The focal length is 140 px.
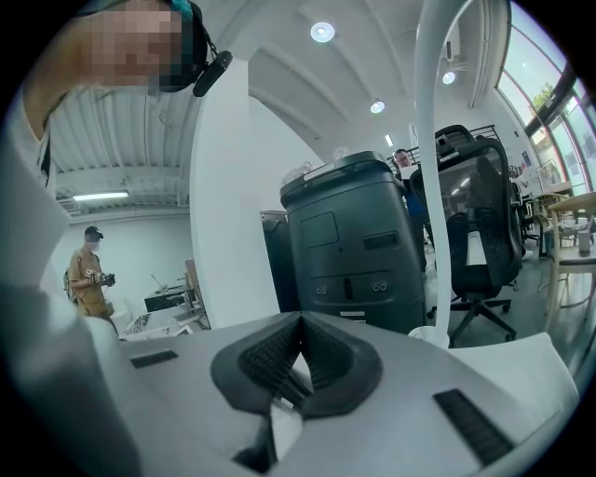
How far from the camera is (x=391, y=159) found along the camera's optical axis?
4.61m

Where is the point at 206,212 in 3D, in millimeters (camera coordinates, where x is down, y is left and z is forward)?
(-88, 298, 397)

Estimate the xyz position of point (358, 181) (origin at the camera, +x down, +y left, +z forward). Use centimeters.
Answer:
(-22.1, -21.7, 48.0)

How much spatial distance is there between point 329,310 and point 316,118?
5966 millimetres

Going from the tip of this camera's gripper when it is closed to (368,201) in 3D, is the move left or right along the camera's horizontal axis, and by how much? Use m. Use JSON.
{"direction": "right", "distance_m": 0.256}

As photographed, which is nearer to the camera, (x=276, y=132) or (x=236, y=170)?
(x=236, y=170)

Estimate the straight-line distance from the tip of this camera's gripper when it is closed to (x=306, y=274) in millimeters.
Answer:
520

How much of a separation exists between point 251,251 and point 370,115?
20.462ft

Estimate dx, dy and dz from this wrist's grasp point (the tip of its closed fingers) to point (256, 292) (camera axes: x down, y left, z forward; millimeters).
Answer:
(133, 149, 374)

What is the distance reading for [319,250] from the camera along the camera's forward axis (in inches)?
22.45

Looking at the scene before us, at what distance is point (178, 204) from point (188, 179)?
3.301ft

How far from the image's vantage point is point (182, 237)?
3.03 metres

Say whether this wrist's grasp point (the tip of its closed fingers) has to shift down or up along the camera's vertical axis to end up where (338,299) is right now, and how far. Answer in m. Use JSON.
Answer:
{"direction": "down", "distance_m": 0.184}

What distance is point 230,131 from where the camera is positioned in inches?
19.32

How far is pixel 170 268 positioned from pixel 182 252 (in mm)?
504

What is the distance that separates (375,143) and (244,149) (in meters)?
6.86

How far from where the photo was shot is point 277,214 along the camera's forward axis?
1029 mm

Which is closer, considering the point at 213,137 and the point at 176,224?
the point at 213,137

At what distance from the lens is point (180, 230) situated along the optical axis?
300.0cm

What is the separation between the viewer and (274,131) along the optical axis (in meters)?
2.08

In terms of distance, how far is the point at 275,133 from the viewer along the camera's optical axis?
2.10 m

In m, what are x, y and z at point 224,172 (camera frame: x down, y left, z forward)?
(-0.252, 0.278, 0.458)

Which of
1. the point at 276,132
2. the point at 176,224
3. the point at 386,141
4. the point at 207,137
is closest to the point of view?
the point at 207,137

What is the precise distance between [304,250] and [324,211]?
18.8 cm

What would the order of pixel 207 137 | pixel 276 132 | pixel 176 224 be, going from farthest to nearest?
pixel 176 224 > pixel 276 132 > pixel 207 137

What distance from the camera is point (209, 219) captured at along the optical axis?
401 mm

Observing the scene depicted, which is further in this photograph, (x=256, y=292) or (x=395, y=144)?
(x=395, y=144)
